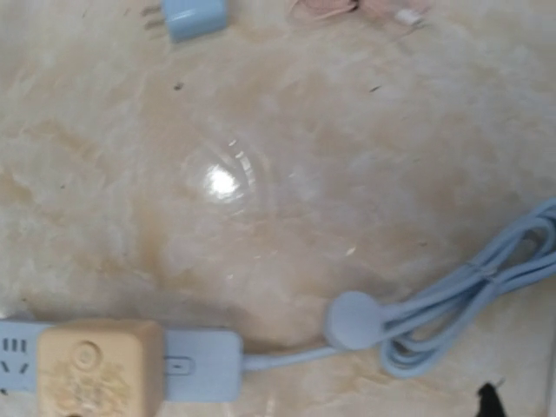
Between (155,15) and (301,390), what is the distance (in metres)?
0.291

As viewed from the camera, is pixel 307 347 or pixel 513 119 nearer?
pixel 307 347

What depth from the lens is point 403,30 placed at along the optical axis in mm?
328

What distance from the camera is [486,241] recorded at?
0.308 m

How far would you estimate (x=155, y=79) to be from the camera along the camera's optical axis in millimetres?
308

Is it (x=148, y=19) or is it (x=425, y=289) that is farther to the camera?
(x=148, y=19)

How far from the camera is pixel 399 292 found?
298 millimetres

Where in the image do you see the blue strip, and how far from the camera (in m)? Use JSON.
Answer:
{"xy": [201, 366], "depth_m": 0.256}

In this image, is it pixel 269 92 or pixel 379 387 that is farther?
pixel 269 92

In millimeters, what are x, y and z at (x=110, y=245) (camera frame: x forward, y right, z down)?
(289, -110, 25)

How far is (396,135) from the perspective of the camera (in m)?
0.314

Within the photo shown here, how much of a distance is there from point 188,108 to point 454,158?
0.198 metres

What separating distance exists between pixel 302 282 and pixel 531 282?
0.165 m

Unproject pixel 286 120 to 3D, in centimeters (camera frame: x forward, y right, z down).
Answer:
(31.0, 0.9, -6.2)

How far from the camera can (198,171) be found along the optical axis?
0.301 metres

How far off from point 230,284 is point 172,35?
7.04 inches

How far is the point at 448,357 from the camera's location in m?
0.293

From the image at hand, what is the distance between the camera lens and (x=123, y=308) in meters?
0.284
